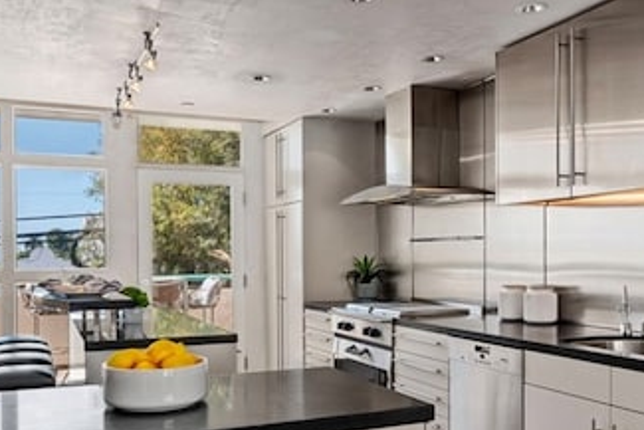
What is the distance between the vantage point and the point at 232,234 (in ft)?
21.4

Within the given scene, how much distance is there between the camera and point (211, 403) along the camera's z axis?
6.03 feet

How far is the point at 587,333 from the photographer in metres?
3.25

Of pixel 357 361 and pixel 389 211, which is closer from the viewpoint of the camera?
pixel 357 361

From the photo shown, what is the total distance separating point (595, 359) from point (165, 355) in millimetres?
1703

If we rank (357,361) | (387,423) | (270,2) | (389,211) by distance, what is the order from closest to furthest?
(387,423) < (270,2) < (357,361) < (389,211)

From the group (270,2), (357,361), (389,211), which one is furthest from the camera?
(389,211)

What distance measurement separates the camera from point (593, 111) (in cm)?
303

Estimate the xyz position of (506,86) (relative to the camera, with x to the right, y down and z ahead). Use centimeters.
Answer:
(102, -71, 362)

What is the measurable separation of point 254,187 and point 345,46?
3.03 meters

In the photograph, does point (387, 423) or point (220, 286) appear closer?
point (387, 423)

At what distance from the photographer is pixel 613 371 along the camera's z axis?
2.47 meters

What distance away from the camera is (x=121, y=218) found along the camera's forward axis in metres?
6.20

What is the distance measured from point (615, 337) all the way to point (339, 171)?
3.14m

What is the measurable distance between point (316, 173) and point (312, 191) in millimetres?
160

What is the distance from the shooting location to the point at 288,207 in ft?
19.5

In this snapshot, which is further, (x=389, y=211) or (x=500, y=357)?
(x=389, y=211)

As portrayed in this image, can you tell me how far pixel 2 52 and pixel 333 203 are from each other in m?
2.70

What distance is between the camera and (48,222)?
6.05 meters

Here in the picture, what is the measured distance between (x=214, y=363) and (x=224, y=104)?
268 cm

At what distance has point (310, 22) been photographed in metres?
3.29

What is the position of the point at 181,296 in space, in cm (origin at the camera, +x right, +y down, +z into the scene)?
(-128, 76, 634)

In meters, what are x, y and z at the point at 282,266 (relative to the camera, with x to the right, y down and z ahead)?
(-0.34, 0.46, 6.03)
